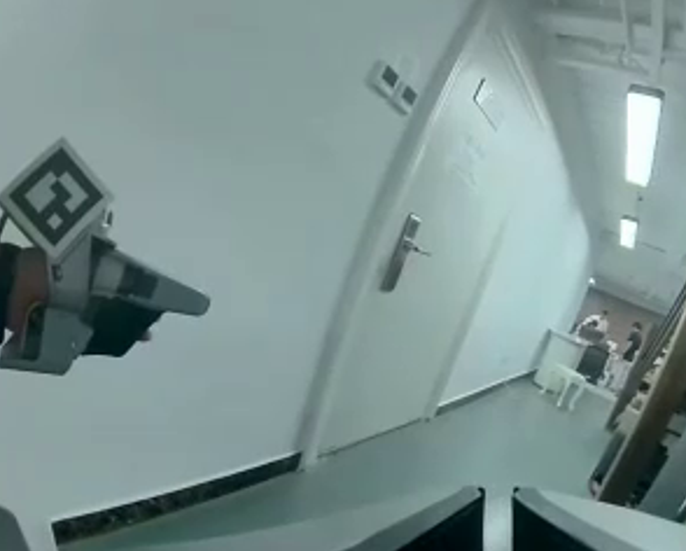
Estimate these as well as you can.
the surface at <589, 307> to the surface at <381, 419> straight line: 9.5 feet.
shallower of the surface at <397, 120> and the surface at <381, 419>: The surface at <397, 120>.
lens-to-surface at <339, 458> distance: 5.2 feet.
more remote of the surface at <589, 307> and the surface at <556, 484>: The surface at <589, 307>.
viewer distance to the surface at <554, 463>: 6.1 feet.
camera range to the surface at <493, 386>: 9.9 feet.
